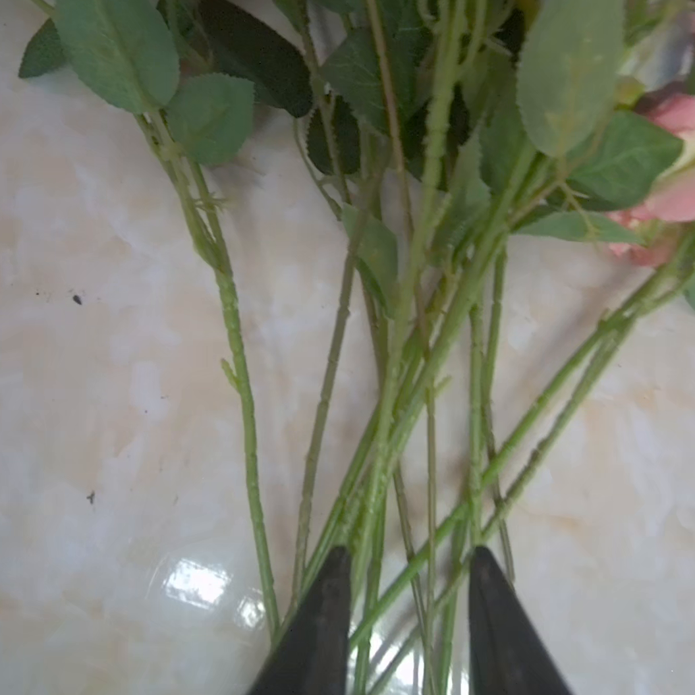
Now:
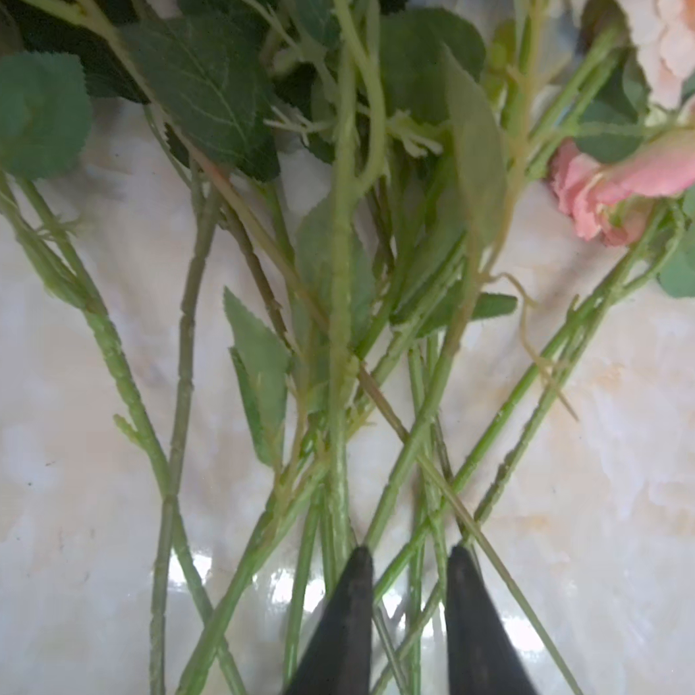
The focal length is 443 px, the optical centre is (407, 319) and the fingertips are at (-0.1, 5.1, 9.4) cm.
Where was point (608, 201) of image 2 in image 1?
[641, 217]
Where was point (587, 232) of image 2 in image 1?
[622, 248]
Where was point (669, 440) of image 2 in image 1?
out of view
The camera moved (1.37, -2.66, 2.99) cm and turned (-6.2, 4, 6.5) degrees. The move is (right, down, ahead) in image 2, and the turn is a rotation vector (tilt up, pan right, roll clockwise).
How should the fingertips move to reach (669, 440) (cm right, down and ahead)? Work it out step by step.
Same point in image 1: out of view, so can't triangulate
Depth by eye ~ 21.8 cm
Right of the camera ~ 13.0 cm
Down from the camera ~ 5.6 cm
From the fingertips = (right, down, depth) - fingertips = (13.0, 5.6, 21.8) - (-0.1, 5.1, 9.4) = (13.1, 0.5, 12.4) cm
Between the fingers? no
